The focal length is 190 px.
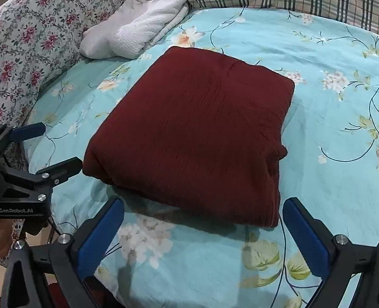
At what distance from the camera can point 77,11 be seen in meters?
0.399

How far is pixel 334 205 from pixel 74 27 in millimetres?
779

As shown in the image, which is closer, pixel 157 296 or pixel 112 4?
pixel 157 296

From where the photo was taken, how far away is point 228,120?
0.188 meters

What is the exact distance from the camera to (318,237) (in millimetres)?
66

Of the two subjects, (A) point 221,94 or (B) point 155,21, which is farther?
(B) point 155,21

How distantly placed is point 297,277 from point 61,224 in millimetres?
321

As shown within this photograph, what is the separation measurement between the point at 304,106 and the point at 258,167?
17.0cm

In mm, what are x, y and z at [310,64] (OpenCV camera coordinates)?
(239, -177, 290)

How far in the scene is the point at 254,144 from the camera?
0.166 metres

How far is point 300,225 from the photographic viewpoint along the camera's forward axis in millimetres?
83

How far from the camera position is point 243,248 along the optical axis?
0.527 ft

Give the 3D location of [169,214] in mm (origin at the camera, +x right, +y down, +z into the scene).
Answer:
(-22, 66, 197)

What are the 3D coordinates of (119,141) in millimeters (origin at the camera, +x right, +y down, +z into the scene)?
(-74, -13, 188)

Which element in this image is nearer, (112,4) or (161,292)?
(161,292)

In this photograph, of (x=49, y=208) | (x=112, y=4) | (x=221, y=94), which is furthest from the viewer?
(x=112, y=4)

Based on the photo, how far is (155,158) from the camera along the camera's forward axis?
0.580ft

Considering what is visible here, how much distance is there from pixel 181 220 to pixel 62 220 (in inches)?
7.76

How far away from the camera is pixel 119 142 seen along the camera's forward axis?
18.7 cm

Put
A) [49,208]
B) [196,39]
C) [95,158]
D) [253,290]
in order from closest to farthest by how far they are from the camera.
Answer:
[49,208] → [253,290] → [95,158] → [196,39]

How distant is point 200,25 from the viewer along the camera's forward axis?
456 mm

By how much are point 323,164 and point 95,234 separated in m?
0.240

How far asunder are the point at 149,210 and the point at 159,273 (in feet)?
0.241
